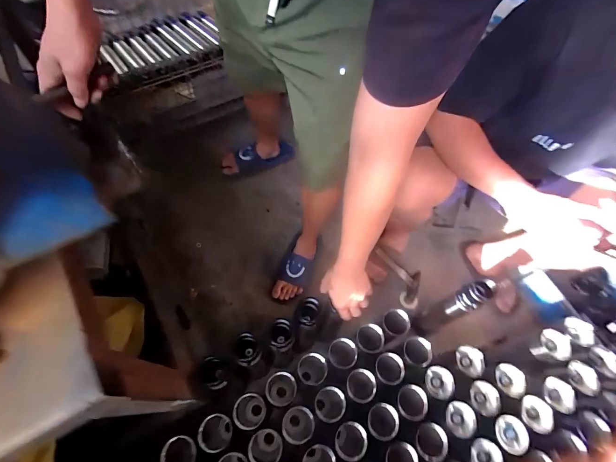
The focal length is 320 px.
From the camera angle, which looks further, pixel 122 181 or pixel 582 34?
pixel 582 34

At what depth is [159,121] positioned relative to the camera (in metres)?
1.132

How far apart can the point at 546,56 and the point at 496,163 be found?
216 mm

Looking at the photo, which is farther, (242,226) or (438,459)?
(242,226)

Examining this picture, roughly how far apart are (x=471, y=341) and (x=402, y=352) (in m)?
0.453

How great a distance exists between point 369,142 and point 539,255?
2.824ft

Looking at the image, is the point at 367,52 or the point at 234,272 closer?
the point at 367,52

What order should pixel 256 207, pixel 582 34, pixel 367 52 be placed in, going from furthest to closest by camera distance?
pixel 256 207 → pixel 582 34 → pixel 367 52

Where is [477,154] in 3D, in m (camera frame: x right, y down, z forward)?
(0.346, -0.157, 0.667)

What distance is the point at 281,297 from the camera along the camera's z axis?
1.036m

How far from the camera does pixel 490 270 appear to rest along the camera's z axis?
1.088 m

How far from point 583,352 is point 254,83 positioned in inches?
41.72

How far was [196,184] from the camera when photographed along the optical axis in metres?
1.256

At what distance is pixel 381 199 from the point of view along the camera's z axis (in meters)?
0.397

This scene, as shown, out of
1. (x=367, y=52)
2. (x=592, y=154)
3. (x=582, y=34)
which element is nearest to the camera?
(x=367, y=52)

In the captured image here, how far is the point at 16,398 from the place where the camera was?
262 mm

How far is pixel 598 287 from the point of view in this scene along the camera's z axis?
3.687ft

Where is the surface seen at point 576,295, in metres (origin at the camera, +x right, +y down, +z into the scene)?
(0.960, 0.233, 1.169)

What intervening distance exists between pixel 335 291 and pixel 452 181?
412 millimetres

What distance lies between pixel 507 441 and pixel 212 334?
774mm

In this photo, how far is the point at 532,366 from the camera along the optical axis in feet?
2.972

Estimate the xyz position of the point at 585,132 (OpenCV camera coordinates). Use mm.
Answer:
(605, -214, 717)

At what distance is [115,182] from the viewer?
269mm
